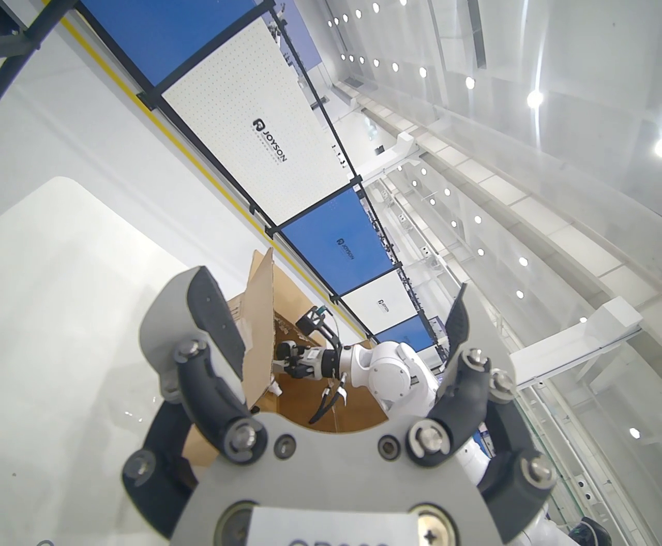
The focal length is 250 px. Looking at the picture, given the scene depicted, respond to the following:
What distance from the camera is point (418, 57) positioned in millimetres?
5607

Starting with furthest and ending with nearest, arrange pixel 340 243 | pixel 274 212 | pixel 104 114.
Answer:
pixel 340 243, pixel 274 212, pixel 104 114

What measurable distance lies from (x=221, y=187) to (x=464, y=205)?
19.940 feet

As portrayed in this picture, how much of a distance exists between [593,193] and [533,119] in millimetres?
1629

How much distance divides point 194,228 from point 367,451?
6.535 ft

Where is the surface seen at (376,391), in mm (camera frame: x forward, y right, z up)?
(443, 74, -213)

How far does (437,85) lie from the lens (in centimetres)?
559.0

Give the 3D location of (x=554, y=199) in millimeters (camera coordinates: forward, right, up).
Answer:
(4539, 4226, 1433)

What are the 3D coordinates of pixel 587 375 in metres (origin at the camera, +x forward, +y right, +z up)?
(5.075, 5.642, -2.284)

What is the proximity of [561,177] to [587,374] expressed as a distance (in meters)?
4.369

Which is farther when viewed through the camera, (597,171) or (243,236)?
(597,171)

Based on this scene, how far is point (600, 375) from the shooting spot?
474.1 centimetres

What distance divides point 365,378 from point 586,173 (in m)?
5.568

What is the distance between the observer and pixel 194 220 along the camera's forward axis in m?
1.773

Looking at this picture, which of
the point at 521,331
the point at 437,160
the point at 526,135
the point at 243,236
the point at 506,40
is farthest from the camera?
the point at 437,160

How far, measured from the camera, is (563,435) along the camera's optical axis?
5.336 metres

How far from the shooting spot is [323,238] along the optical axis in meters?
3.065

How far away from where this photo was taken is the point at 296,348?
0.544m

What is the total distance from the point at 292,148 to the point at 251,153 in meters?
0.383

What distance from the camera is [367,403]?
56.8 cm

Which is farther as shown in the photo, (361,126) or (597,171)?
(361,126)

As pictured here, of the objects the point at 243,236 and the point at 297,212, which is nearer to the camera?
the point at 243,236

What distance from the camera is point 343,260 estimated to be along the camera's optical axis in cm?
338.9
